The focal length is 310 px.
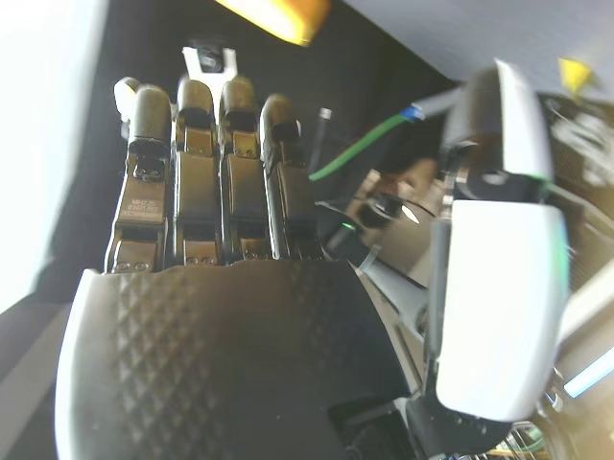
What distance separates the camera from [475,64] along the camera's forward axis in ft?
1.554
